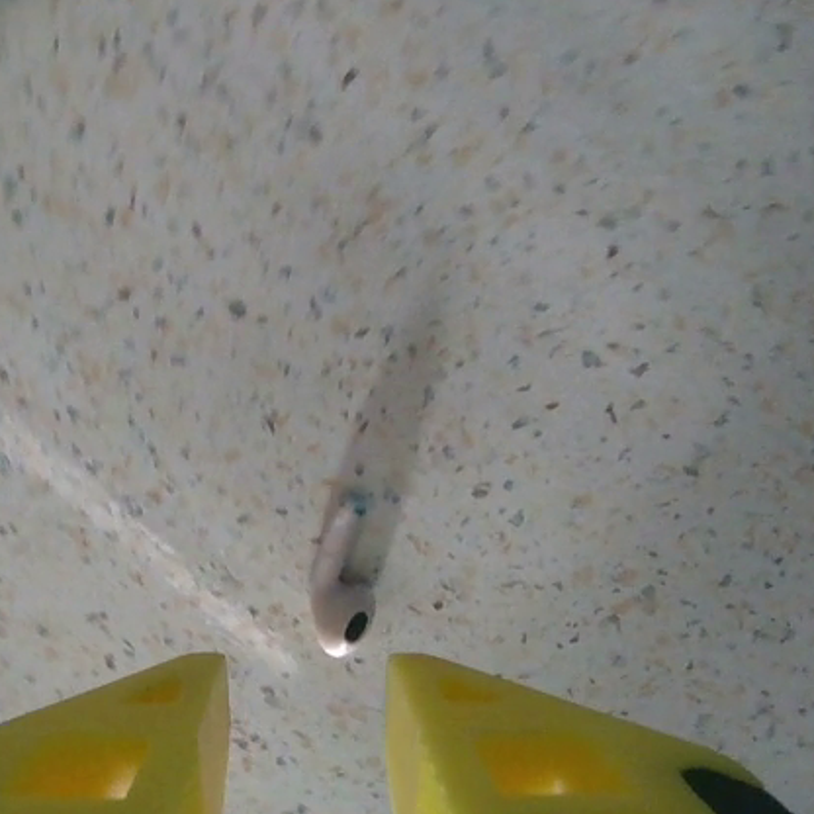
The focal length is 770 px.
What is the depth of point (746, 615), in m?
0.162
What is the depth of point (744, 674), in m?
0.166
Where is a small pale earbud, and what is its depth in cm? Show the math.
Location: (341, 603)
Endpoints: (335, 510), (347, 655)
Size in pixels = √((347 - 335)² + (655 - 510)²) = 145 px
Physical size ≈ 3.0 cm
Distance = focal length · physical size / size in pixels = 770 · 3.0 / 145 = 15.9 cm
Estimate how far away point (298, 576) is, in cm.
16.7
